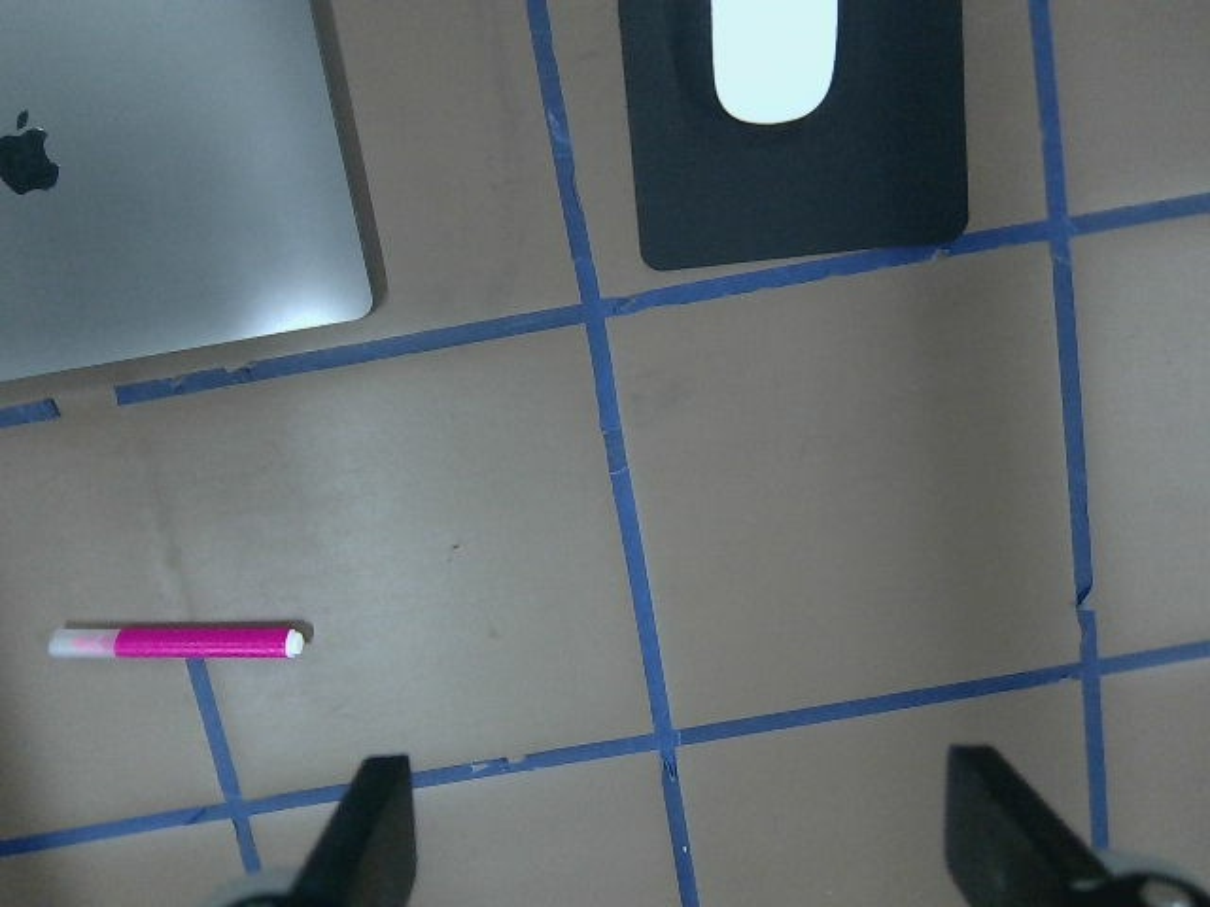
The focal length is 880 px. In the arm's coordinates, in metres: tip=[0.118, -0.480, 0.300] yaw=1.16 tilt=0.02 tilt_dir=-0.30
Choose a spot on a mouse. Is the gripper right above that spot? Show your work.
Mouse: pixel (772, 51)
Going straight down, the gripper lands at: (631, 487)
Offset right in the picture ~ 0.069 m
Offset up in the picture ~ 0.210 m
Picture right, in the arm's axes = (cos(yaw), sin(yaw)) = (cos(1.16), sin(1.16)) = (0.399, 0.917)
Picture up, in the arm's axes = (-sin(yaw), cos(yaw)) = (-0.917, 0.399)
Move = offset right * picture right + offset up * picture up = 0.069 * (0.399, 0.917) + 0.210 * (-0.917, 0.399) = (-0.165, 0.147) m
Target = tip + move = (0.118, -0.480) + (-0.165, 0.147) = (-0.047, -0.333) m
Distance to move = sqrt((-0.165)**2 + 0.147**2) = 0.221 m
Lined up (within 0.02 m)? 0.221 >= 0.02, so no
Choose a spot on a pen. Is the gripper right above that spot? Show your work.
Pen: pixel (176, 643)
Going straight down, the gripper lands at: (631, 487)
Offset right in the picture ~ -0.243 m
Offset up in the picture ~ -0.078 m
Picture right, in the arm's axes = (cos(yaw), sin(yaw)) = (cos(1.16), sin(1.16)) = (0.399, 0.917)
Picture up, in the arm's axes = (-sin(yaw), cos(yaw)) = (-0.917, 0.399)
Move = offset right * picture right + offset up * picture up = -0.243 * (0.399, 0.917) + (-0.078) * (-0.917, 0.399) = (-0.025, -0.254) m
Target = tip + move = (0.118, -0.480) + (-0.025, -0.254) = (0.093, -0.734) m
Distance to move = sqrt((-0.025)**2 + (-0.254)**2) = 0.255 m
Lined up (within 0.02 m)? 0.255 >= 0.02, so no
